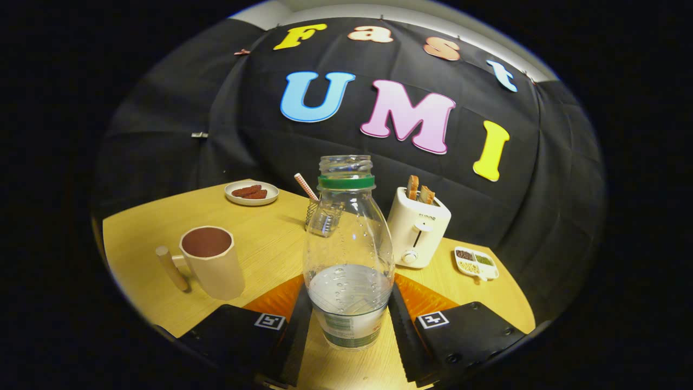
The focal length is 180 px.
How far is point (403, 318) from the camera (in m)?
0.081
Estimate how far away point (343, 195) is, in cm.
9.8
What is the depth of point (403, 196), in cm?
38.0
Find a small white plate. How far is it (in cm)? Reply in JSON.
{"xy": [266, 201], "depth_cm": 56.3}
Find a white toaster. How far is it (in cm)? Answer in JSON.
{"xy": [417, 220], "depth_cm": 32.7}
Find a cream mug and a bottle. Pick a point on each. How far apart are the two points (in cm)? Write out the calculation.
Cream mug: at (208, 242), depth ≈ 19.5 cm
Bottle: at (347, 251), depth ≈ 9.7 cm
Offset in the image plane ≈ 21.6 cm
Depth offset = 19.5 − 9.7 = 9.8 cm
Straight-line distance = √(offset in the image plane² + depth offset²) = √(21.6² + 9.8²) = 23.7 cm
